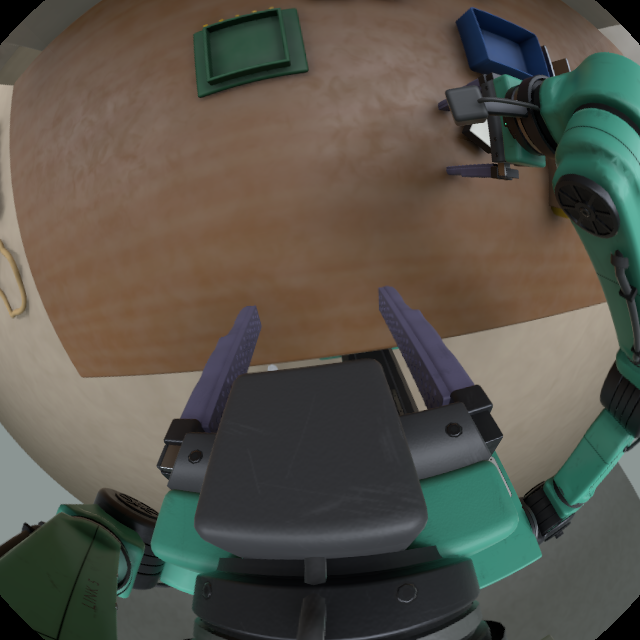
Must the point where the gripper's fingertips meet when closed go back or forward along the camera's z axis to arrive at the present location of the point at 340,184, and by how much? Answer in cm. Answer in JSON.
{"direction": "forward", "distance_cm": 10.8}

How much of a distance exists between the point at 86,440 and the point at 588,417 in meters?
7.927

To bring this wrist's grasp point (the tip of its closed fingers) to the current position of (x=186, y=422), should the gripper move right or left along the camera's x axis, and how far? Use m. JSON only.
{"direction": "left", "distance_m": 0.046}

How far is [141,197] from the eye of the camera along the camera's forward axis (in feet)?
0.863

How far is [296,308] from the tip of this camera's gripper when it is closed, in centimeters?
18.9

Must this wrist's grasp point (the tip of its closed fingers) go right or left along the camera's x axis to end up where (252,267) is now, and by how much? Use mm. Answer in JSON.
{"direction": "left", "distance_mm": 88}

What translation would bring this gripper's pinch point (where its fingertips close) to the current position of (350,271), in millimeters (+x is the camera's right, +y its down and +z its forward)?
(42, -56, 163)

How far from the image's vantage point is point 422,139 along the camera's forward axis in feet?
0.806

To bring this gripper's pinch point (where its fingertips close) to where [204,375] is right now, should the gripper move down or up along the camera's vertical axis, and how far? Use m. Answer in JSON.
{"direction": "down", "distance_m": 0.033}

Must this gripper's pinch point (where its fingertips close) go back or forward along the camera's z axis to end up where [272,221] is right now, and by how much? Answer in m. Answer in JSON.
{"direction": "forward", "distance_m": 0.127}

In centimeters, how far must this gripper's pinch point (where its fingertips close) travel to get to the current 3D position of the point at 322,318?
19.5

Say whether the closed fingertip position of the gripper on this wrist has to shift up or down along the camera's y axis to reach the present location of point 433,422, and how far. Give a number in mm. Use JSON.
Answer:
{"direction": "down", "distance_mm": 35}

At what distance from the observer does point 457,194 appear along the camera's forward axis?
27.9 centimetres

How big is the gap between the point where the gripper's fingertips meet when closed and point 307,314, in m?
0.192

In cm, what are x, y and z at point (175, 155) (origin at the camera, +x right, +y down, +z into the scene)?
(-18.6, -21.2, 24.3)

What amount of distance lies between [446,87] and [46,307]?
2.724 ft

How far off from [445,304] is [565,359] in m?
2.562

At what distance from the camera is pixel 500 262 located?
1.067 feet

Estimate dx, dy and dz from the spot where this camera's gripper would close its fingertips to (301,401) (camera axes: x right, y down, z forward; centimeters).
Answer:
(-0.2, 2.3, -12.6)

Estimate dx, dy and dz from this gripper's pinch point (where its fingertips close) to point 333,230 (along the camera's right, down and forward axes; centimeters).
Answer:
(1.8, -10.3, 13.6)
